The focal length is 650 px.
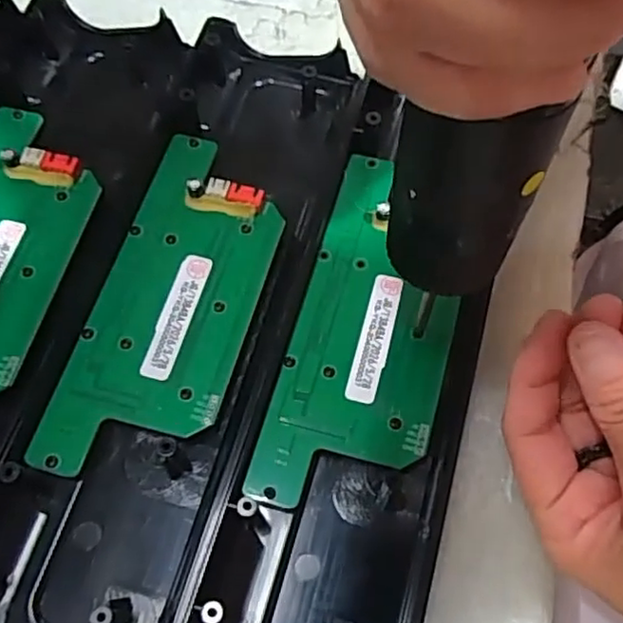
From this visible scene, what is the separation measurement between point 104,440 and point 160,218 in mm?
85

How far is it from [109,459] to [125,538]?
0.087ft

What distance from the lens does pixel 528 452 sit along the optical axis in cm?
19.8

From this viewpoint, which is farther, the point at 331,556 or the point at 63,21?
the point at 63,21

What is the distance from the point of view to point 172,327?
0.748 feet

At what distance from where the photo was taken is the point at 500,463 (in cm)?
21.7

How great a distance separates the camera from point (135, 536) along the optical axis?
0.668 ft

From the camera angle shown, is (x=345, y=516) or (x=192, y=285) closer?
(x=345, y=516)

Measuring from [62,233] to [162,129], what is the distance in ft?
0.206

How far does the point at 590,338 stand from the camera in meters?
0.175

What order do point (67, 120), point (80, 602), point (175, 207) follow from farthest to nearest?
1. point (67, 120)
2. point (175, 207)
3. point (80, 602)

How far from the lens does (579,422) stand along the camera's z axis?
205 mm

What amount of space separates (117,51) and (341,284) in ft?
0.495

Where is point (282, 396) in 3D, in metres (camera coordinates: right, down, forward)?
(-0.010, 0.029, 0.217)

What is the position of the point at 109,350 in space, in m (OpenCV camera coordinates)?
(-0.069, 0.014, 0.224)

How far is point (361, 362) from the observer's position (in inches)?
8.77

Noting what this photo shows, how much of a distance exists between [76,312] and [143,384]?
0.123 feet

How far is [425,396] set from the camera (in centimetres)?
21.8

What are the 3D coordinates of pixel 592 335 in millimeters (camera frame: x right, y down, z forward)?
(77, 7, 175)

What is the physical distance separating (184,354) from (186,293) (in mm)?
23

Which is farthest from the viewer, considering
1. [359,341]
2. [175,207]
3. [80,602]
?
[175,207]

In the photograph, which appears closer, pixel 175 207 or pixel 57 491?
pixel 57 491

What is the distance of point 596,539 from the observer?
0.599ft
